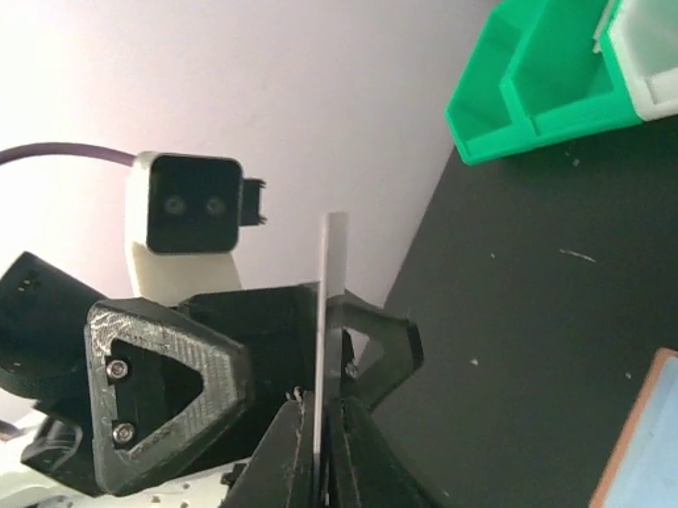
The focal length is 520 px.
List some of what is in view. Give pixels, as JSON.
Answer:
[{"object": "card", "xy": [335, 273]}]

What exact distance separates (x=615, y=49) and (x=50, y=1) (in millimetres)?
657

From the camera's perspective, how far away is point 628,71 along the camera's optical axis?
0.364 meters

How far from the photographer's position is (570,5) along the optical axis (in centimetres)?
48.7

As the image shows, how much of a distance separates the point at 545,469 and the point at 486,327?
152 mm

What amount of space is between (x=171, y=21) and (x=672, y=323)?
0.667 m

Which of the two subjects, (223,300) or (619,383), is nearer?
(223,300)

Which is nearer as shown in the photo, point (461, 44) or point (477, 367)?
point (477, 367)

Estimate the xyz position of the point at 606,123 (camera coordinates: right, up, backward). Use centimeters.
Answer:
(20.3, 10.0, -40.2)

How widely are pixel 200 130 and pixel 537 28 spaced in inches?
17.12

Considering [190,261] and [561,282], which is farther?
[561,282]

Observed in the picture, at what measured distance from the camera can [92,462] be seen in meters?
0.290

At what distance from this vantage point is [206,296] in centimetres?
20.0

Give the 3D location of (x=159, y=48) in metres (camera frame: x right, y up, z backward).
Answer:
(-0.244, 0.280, -0.680)

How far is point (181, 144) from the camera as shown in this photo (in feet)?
2.270

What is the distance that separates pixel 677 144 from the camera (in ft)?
1.228

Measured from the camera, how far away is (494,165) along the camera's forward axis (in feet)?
1.979

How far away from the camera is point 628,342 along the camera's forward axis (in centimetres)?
33.7
